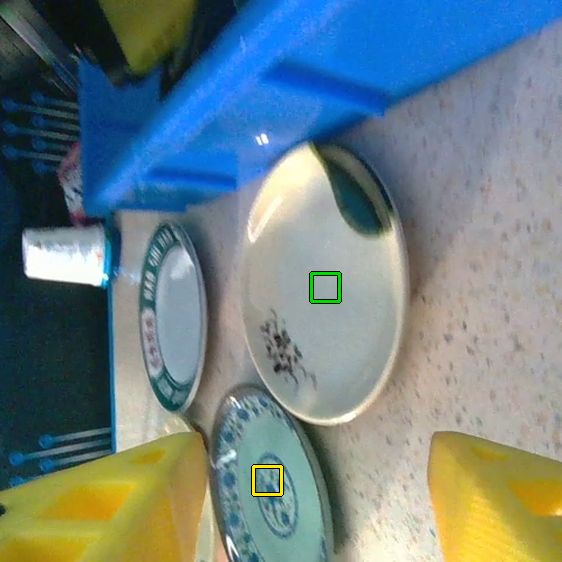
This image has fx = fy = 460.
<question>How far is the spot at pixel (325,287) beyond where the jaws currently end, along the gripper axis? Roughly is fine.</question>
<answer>About 0.17 m.</answer>
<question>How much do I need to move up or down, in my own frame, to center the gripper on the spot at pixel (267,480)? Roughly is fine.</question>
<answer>Roughly 0.19 m down.</answer>
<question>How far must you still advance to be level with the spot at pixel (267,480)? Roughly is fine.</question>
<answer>Still 0.16 m.</answer>
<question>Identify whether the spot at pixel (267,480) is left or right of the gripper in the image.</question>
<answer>My answer: left.</answer>
